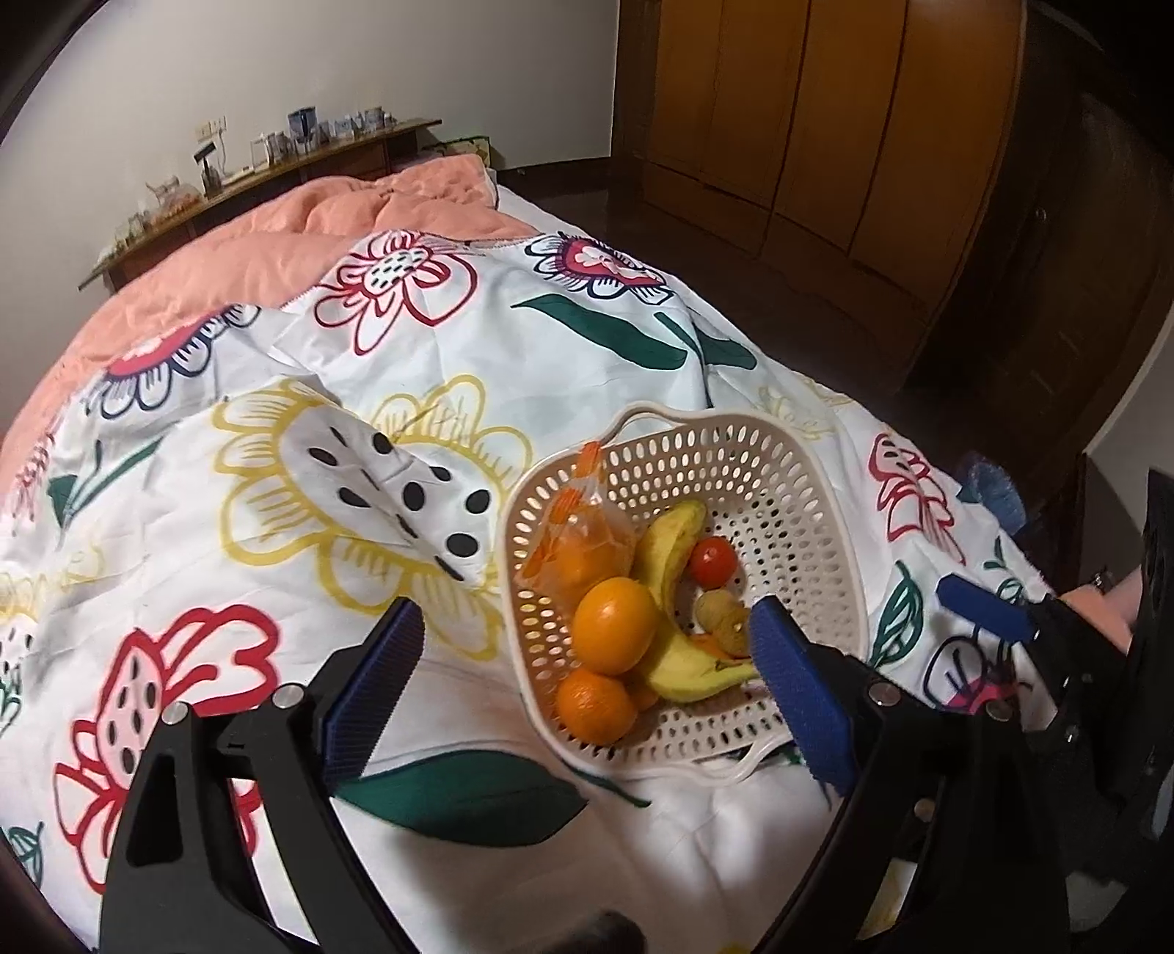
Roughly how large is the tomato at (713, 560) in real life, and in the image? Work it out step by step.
Physical size ≈ 2.9 cm
Endpoints: (696, 580), (729, 543)
Size in the image = sqrt((729 - 696)^2 + (580 - 543)^2) = 50 px
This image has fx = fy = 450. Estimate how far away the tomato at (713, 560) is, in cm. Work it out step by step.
Distance from the camera = focal length * physical size / size in the image = 450 * 2.9 / 50 = 26.1 cm
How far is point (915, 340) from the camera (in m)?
1.231
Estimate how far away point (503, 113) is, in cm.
217.2
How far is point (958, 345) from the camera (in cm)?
123.2
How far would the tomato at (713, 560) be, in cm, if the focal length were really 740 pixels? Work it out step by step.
Distance from the camera = focal length * physical size / size in the image = 740 * 2.9 / 50 = 42.9 cm
